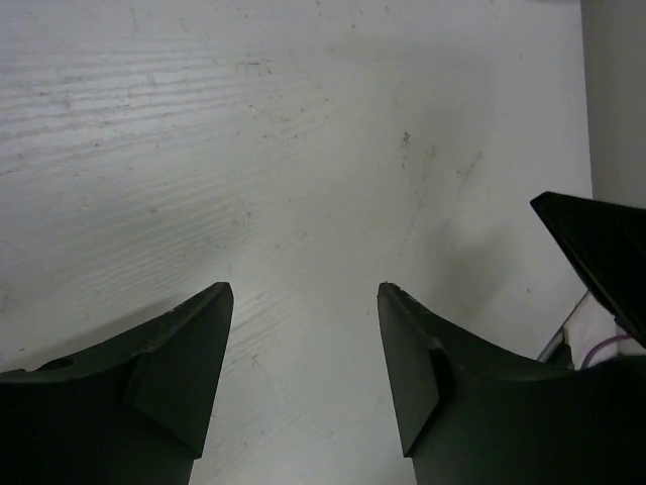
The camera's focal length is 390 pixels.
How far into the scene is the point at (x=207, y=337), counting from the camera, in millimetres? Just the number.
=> 121
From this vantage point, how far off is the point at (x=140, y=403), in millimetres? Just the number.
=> 76
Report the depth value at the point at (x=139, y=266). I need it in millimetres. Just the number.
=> 156
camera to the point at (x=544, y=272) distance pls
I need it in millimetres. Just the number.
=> 432
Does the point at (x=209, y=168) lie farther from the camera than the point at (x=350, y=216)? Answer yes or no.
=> No
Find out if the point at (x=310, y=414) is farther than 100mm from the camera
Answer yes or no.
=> Yes
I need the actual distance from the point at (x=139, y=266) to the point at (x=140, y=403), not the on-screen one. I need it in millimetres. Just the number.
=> 91
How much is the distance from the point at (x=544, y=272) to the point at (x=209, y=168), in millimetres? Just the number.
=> 401
